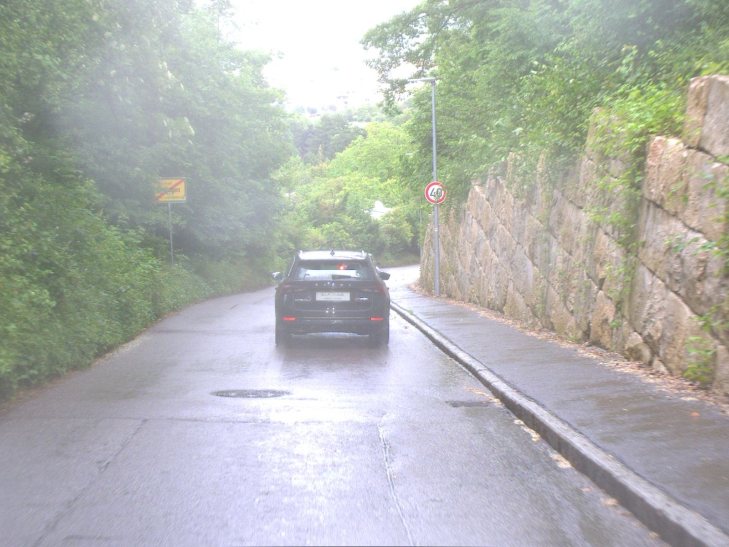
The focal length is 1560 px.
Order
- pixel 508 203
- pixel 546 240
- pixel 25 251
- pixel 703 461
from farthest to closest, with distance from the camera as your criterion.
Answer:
1. pixel 508 203
2. pixel 546 240
3. pixel 25 251
4. pixel 703 461

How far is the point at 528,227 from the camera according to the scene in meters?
28.4

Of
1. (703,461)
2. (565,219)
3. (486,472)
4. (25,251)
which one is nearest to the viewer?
(703,461)

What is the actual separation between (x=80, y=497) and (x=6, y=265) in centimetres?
808

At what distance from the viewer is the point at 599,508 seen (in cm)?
964

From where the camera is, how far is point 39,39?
1872cm

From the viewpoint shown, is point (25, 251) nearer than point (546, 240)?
Yes

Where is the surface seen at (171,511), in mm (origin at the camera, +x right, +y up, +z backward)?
(-1133, -1385, -9151)

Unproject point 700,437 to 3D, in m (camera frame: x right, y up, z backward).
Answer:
(2.24, -1.09, -10.42)

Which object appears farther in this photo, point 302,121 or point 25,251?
point 302,121

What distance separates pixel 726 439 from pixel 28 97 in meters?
11.4

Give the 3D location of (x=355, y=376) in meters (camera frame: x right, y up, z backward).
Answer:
(-0.11, -1.23, -18.78)

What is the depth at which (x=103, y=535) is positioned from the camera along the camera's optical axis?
8.29 m

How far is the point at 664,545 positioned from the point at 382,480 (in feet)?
9.06

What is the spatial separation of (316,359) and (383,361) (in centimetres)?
182

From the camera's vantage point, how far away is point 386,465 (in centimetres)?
1128

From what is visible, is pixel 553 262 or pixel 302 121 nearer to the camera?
pixel 553 262

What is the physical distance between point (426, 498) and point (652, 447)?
73.0 inches

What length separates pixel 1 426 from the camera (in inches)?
531

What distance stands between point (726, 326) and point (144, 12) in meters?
10.8

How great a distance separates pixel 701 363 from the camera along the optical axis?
14.2 m

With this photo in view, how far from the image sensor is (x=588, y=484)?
10.5 m

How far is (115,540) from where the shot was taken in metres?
8.17
